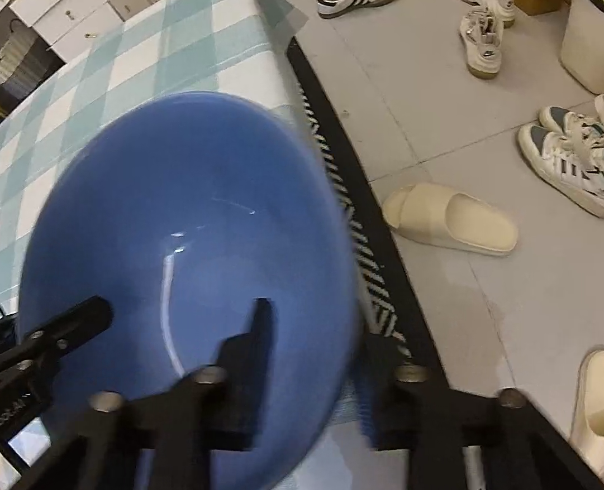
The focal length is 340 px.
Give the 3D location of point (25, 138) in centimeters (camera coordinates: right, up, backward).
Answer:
(-43.7, 16.0, -39.1)

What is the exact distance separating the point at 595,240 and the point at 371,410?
84.2cm

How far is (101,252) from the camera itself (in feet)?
0.57

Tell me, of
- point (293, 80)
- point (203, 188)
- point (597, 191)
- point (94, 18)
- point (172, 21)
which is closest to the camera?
point (203, 188)

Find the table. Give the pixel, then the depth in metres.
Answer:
(156, 47), 0.366 metres

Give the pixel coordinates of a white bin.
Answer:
(602, 36)

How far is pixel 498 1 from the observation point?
2.472 ft

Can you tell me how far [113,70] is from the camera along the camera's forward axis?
1.231ft

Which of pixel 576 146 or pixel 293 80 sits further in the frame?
pixel 576 146

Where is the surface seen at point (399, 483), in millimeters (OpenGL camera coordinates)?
(61, -153, -173)

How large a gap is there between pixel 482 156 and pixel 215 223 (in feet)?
2.48

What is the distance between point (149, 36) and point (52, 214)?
0.37 m

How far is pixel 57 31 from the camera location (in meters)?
1.10

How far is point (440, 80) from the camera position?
2.699 ft

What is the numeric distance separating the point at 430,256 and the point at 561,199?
1.215 feet

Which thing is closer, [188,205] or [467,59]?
[188,205]

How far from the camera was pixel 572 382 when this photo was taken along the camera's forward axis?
20.51 inches

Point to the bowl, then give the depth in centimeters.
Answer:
(189,231), 18.3 centimeters

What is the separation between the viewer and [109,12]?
1.14 meters

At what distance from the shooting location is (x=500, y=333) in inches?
23.78
